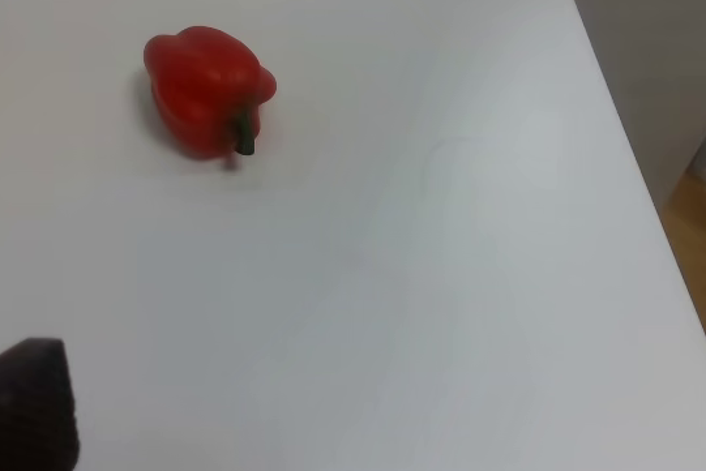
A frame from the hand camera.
lateral correction for the pepper:
Left
forward reach from the jaw tips to the pepper:
29.2 cm
